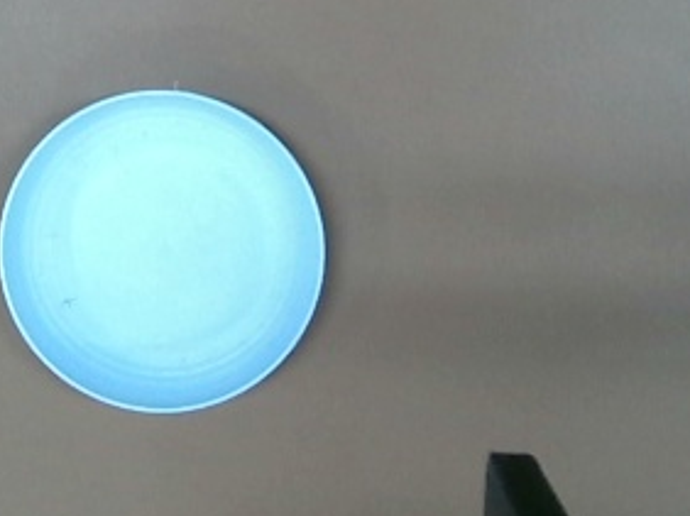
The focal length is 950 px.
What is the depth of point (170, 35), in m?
0.593
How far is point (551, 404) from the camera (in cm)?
60.9
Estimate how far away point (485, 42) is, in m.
0.595
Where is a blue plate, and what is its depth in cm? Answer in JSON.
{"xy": [162, 250], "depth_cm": 59.2}
